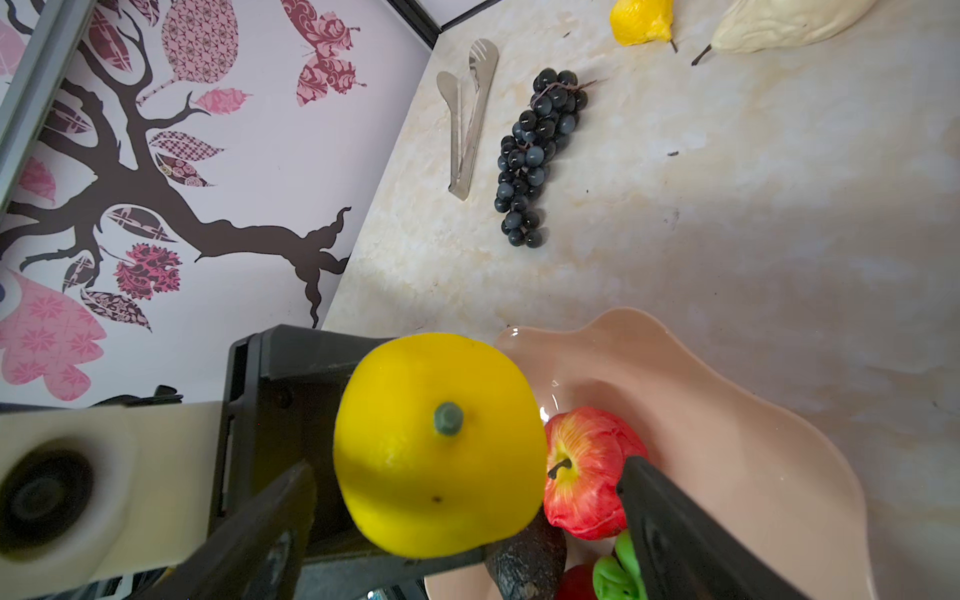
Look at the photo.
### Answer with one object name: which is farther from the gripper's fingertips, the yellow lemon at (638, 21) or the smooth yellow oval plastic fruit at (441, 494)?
the yellow lemon

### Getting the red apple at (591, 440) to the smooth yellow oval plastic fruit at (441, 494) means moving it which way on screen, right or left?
left

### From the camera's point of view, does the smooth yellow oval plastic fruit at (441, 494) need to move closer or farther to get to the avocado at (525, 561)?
farther

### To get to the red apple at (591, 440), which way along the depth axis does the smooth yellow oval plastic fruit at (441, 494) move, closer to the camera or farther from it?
farther

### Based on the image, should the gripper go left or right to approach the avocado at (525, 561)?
right

